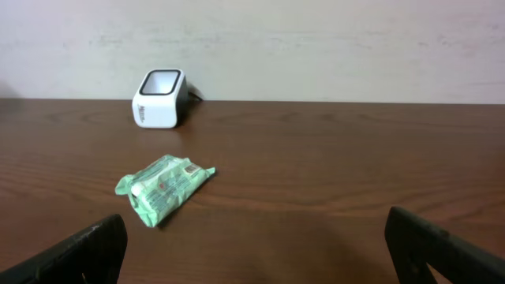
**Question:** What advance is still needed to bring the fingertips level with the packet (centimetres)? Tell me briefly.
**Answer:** Around 18.1 centimeters to go.

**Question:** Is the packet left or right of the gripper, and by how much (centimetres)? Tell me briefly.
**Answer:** About 11.0 centimeters left.

